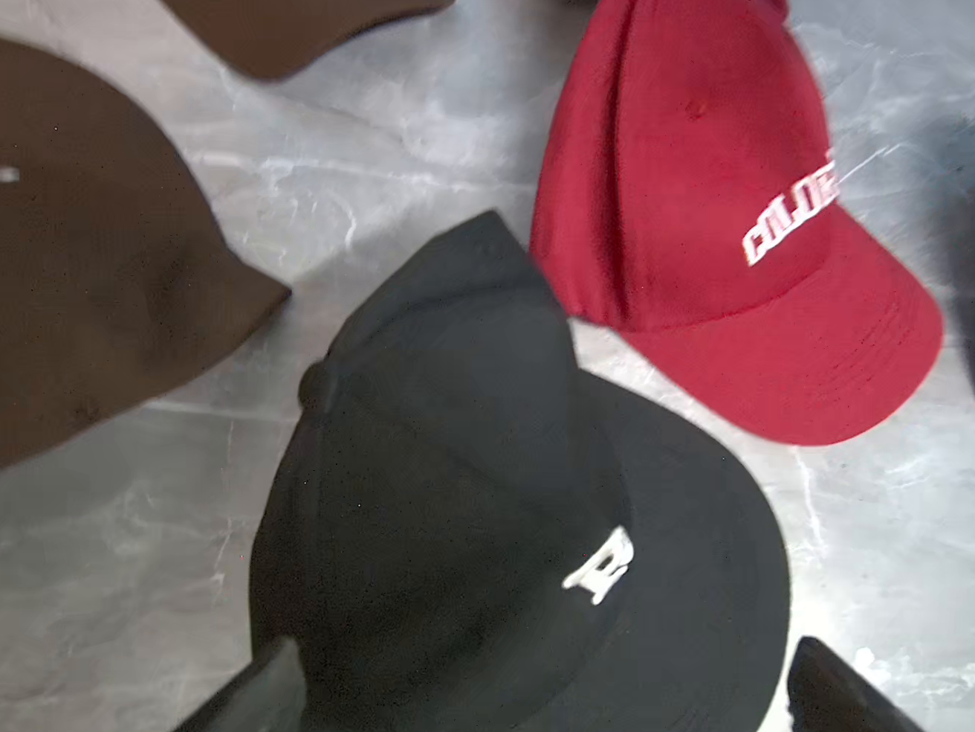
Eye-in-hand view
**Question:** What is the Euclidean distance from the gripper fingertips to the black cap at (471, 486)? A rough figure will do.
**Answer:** About 0.06 metres.

